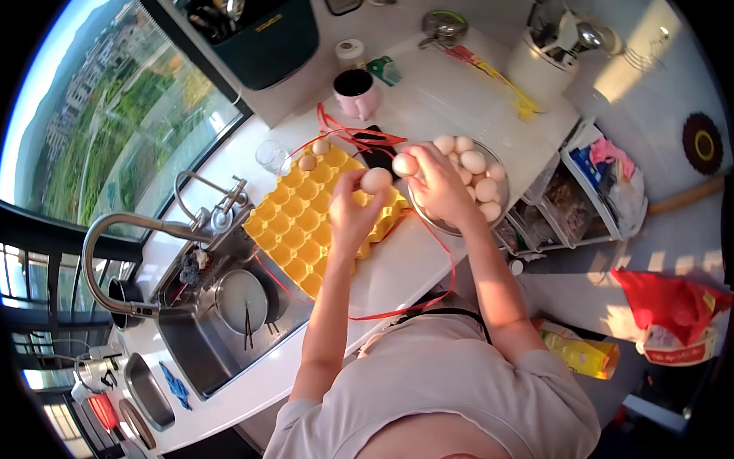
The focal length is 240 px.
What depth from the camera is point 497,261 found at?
0.32m

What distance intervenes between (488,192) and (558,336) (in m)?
1.18

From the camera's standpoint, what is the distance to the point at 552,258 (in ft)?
3.32

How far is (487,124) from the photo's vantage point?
1.690ft

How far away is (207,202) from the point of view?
66.8 cm

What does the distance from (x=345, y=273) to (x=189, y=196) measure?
0.68 m

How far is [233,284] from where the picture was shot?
73.4 centimetres

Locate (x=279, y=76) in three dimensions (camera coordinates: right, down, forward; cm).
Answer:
(-19.6, -34.0, 43.7)

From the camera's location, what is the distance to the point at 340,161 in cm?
53.7

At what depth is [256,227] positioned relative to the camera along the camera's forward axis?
543mm

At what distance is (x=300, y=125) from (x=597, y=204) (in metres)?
0.90

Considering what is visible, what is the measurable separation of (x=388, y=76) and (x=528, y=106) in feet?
1.28

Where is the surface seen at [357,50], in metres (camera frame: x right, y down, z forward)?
(-0.025, -0.448, 0.489)

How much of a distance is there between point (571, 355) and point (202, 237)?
1.63 m

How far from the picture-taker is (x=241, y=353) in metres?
0.73

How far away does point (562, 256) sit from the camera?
888 millimetres

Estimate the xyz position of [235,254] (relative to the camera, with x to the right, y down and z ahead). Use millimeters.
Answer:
(-477, 91, 790)
